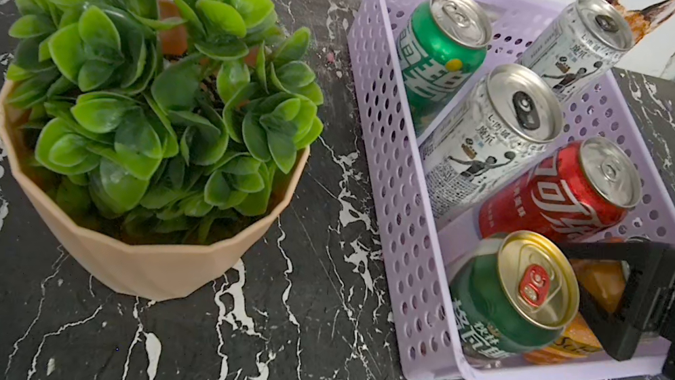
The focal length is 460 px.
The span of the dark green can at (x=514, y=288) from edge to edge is 72 mm.
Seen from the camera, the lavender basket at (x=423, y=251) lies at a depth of 300 mm.
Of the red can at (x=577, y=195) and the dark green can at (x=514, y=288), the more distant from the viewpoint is the red can.
